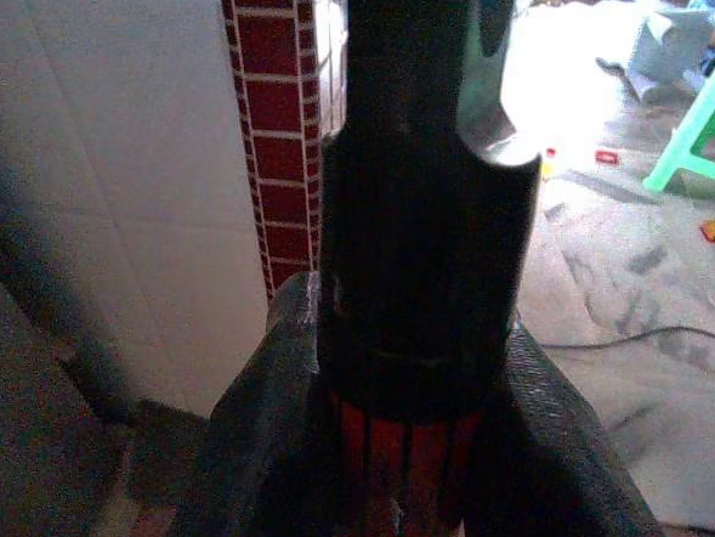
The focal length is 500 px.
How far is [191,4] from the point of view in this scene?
381mm

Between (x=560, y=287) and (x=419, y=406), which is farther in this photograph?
(x=560, y=287)

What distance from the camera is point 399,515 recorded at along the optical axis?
0.069m

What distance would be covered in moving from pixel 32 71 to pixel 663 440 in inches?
42.51

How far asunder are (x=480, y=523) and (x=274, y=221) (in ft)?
1.497

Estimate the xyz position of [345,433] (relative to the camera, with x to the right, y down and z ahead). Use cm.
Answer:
(-0.2, 2.2, 6.5)

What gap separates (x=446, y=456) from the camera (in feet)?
0.209

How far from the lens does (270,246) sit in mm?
528

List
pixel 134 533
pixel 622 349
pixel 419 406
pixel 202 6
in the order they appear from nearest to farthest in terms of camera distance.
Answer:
pixel 419 406
pixel 202 6
pixel 134 533
pixel 622 349

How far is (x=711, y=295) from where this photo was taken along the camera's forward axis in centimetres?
116.3

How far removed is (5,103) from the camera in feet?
1.565

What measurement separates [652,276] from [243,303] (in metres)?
1.060

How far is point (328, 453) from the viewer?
63 mm

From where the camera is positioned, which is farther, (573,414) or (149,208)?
(149,208)

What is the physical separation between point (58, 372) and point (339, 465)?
0.674 meters

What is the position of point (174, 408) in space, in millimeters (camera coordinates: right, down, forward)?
(-310, 237, 832)

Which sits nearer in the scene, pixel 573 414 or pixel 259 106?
pixel 573 414

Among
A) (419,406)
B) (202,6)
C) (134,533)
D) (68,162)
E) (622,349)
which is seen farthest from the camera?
(622,349)

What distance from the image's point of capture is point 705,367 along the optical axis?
1013mm

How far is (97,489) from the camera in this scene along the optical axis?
725 mm

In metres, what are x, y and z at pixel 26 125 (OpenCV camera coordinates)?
(-0.330, -0.142, 0.490)

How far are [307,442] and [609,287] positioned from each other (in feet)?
4.207

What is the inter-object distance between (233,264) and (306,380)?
509 mm
